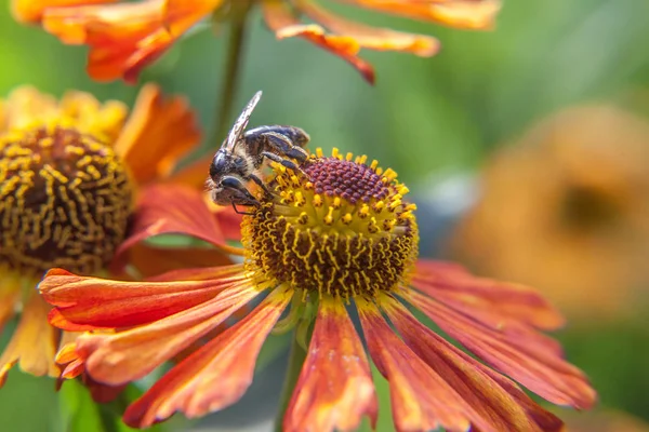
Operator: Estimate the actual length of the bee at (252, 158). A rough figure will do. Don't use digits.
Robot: Eleven millimetres
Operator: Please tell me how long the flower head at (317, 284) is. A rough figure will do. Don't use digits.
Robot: Fifty-five millimetres
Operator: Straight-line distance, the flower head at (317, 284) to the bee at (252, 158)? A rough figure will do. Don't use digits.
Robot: Sixteen millimetres
